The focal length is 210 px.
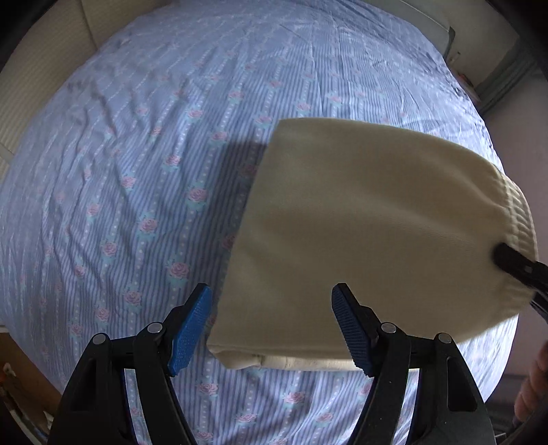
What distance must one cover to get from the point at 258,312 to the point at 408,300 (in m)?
0.122

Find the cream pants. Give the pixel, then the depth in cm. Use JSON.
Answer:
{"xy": [370, 236], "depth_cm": 15.9}

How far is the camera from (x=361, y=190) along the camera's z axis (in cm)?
17.5

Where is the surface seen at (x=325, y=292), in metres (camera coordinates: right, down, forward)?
(0.041, 0.046, 0.152)

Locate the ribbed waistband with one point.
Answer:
(522, 219)

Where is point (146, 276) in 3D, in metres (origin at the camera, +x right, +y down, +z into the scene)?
(-0.141, 0.051, 0.204)

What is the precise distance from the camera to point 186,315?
8.1 cm

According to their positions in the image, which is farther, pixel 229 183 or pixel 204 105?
pixel 204 105

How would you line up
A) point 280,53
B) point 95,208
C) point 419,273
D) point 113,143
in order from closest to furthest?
point 419,273
point 95,208
point 113,143
point 280,53

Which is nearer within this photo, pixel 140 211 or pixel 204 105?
pixel 140 211

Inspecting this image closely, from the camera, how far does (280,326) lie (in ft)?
0.490

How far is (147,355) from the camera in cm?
5.5

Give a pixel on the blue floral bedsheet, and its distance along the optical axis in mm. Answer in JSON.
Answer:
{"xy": [154, 164], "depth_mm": 234}

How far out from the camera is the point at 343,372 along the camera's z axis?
20.3cm

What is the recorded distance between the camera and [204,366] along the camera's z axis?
19.0 centimetres

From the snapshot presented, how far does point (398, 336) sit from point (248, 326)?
118 millimetres

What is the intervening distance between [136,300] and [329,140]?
278 mm

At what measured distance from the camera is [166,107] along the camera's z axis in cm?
25.7

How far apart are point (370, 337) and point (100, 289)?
284mm

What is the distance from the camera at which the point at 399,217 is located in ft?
0.523
